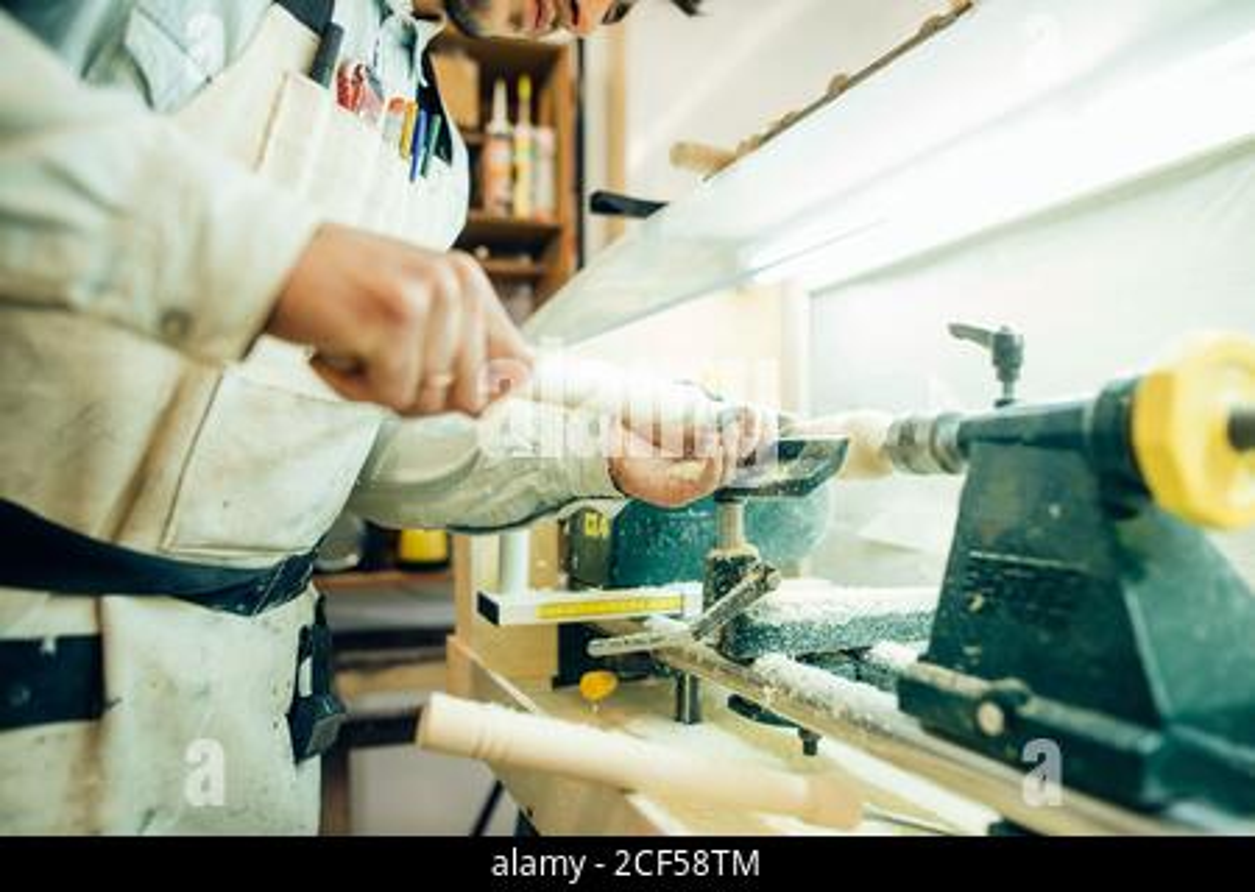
Could you estimate how far the bottle on shelf near column 522, row 151 is from the camera?
(A) 61.8 inches
(B) 39.7 inches
A
Could you estimate how far the spot at pixel column 216, row 185 is from the camera?
(A) 6.3 inches
(B) 4.1 inches
(C) 14.5 inches
(D) 9.6 inches
C
Could you estimate how far the spot at pixel column 782, row 464 is from the camera?
(A) 94.4 inches
(B) 37.8 inches
(C) 59.8 inches
(D) 24.0 inches
D
